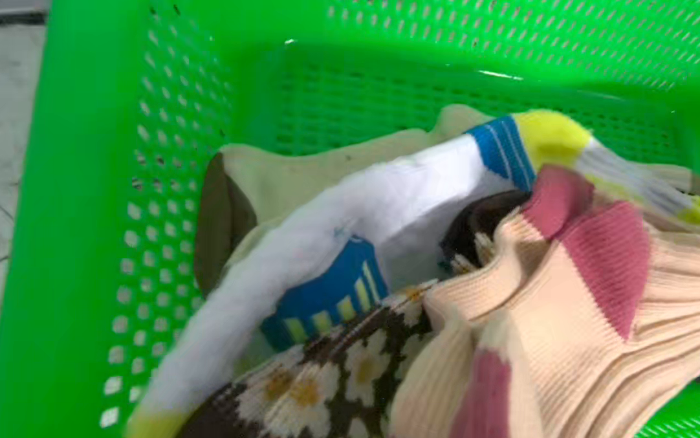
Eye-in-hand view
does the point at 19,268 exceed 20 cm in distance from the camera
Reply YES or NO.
NO
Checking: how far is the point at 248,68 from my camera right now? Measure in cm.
roughly 22.7 cm
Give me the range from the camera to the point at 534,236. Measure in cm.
roughly 12.2 cm
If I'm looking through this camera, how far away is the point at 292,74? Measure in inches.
roughly 9.2 in
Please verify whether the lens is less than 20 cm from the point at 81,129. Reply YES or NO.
YES
